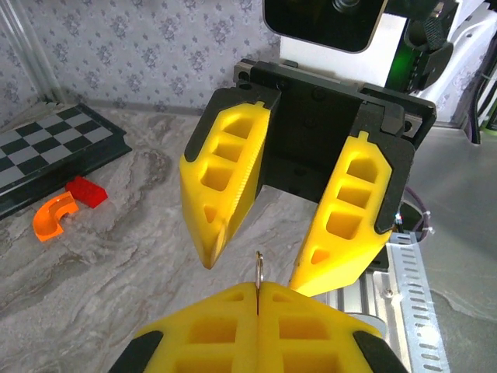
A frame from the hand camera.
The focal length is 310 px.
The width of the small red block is 0.03 m.
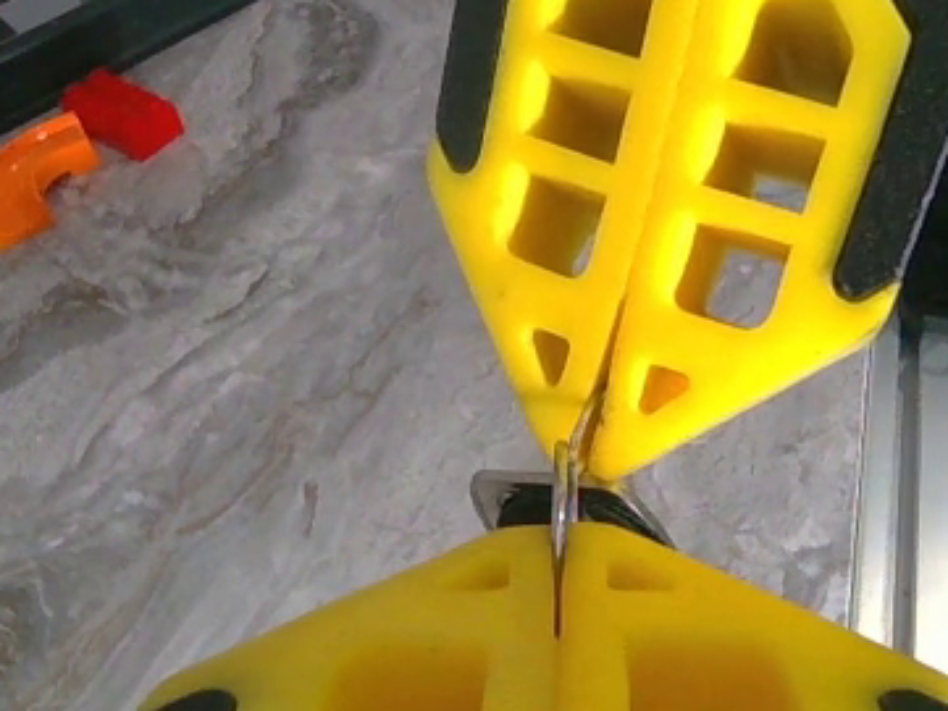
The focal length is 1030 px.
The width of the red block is 0.03 m.
